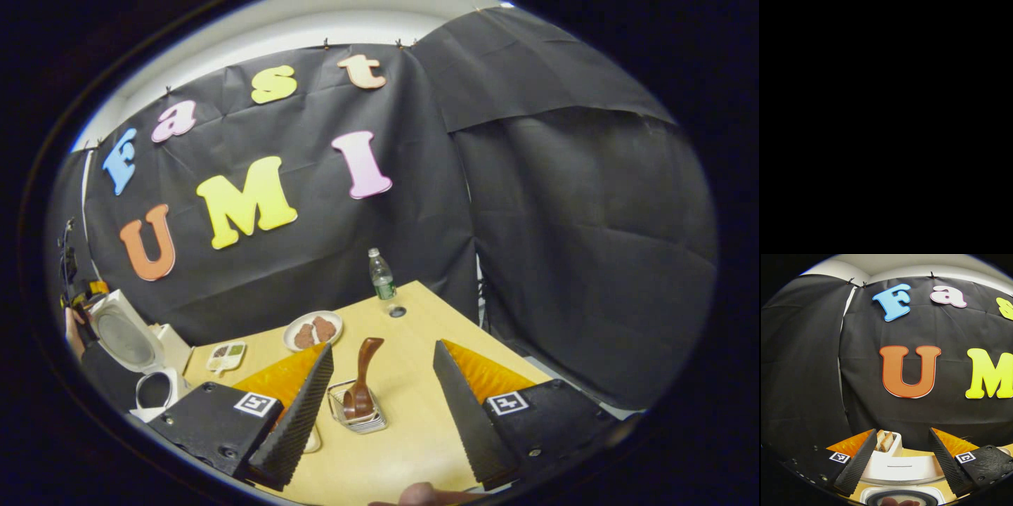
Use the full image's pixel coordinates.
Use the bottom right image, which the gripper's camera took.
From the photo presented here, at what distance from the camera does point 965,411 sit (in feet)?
1.41

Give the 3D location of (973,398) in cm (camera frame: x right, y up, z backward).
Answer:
(41.3, -10.5, -41.6)

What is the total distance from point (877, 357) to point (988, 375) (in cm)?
58.9

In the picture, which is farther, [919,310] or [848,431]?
[848,431]

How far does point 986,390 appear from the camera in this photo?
38.4 cm

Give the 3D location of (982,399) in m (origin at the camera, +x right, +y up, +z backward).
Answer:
(0.465, -0.113, -0.395)

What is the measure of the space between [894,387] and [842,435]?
486 millimetres

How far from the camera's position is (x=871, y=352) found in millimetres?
586

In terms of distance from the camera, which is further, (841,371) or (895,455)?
(841,371)

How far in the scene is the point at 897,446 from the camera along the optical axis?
0.37 meters

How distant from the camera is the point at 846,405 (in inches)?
24.98

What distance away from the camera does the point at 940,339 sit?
0.46 m

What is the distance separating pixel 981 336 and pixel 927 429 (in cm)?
62.0

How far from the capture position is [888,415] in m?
0.56

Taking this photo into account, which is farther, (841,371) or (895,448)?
(841,371)

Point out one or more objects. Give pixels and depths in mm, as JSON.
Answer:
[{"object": "toaster", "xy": [897, 446], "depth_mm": 363}]

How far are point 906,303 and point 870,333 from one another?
290mm

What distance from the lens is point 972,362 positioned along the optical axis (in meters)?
0.41
